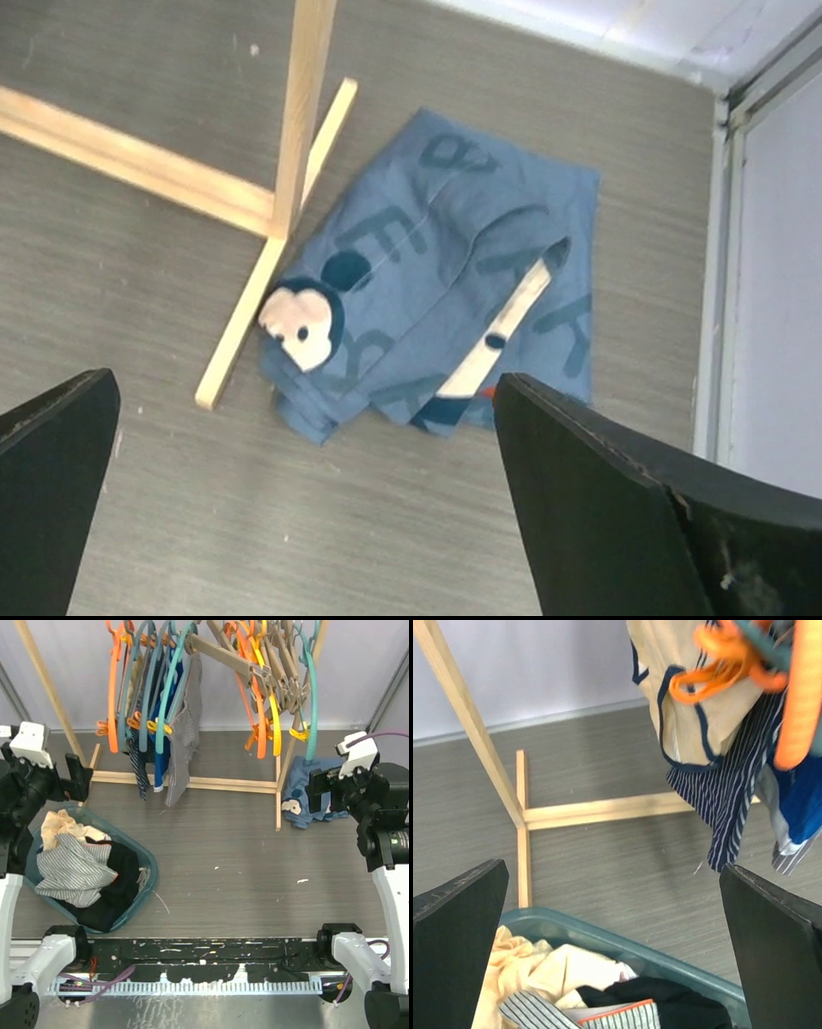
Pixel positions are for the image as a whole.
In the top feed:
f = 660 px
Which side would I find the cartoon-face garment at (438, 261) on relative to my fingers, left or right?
right
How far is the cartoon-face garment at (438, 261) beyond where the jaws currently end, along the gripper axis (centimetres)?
22.9
